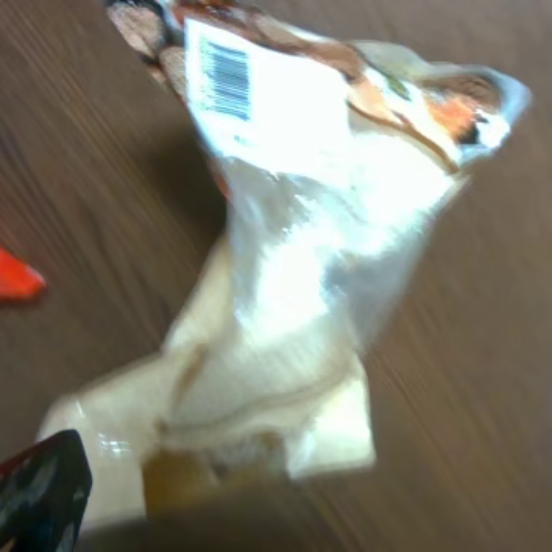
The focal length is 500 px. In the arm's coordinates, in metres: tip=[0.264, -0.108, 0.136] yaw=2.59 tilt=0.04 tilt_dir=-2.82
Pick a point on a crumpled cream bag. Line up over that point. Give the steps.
Crumpled cream bag: at (279, 262)
Where the gripper would land: (346, 288)
Error right in the picture ≈ -0.020 m
Error up in the picture ≈ 0.013 m
Picture right, in the arm's axes = (cos(yaw), sin(yaw)) = (cos(2.59), sin(2.59)) = (-0.852, 0.524)
Picture up, in the arm's axes = (-sin(yaw), cos(yaw)) = (-0.524, -0.852)
Move = error right * picture right + error up * picture up = -0.020 * (-0.852, 0.524) + 0.013 * (-0.524, -0.852) = (0.010, -0.022) m
Target = tip + move = (0.264, -0.108) + (0.010, -0.022) = (0.274, -0.130) m
Distance to move = sqrt(0.010^2 + (-0.022)^2) = 0.024 m
Already lined up (within 0.02 m)? 0.024 >= 0.02, so no
